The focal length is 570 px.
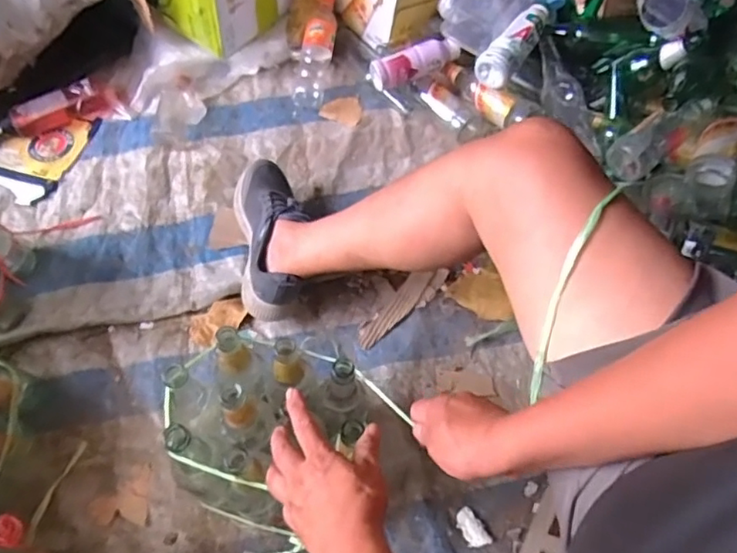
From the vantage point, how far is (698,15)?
817mm

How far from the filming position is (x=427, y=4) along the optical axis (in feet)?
3.59

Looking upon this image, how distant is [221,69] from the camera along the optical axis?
46.27 inches

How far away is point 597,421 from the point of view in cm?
41.7

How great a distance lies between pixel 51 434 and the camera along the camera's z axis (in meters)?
0.85

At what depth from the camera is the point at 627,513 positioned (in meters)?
0.32

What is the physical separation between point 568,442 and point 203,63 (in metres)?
1.03

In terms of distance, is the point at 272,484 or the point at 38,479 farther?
the point at 38,479

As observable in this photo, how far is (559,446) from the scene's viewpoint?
448 millimetres

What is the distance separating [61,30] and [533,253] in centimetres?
105.1

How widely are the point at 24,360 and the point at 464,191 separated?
745 mm

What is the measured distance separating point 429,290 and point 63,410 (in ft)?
1.95

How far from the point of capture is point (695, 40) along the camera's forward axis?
0.84 metres

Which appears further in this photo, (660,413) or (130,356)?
(130,356)

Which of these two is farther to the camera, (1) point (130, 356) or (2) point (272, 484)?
(1) point (130, 356)

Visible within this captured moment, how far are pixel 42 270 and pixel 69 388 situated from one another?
217mm

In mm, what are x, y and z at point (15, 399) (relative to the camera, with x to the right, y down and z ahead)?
(-504, 176, 820)

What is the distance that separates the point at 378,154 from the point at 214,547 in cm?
70.8

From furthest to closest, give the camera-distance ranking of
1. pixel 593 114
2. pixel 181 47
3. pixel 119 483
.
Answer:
pixel 181 47
pixel 593 114
pixel 119 483

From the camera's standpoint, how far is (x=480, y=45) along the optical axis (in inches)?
40.63

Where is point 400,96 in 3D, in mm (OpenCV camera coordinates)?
(63, -349, 1100)

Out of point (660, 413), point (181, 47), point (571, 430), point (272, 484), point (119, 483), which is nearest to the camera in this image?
point (660, 413)

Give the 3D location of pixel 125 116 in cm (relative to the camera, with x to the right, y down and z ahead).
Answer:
(-48.1, -31.7, 112.3)
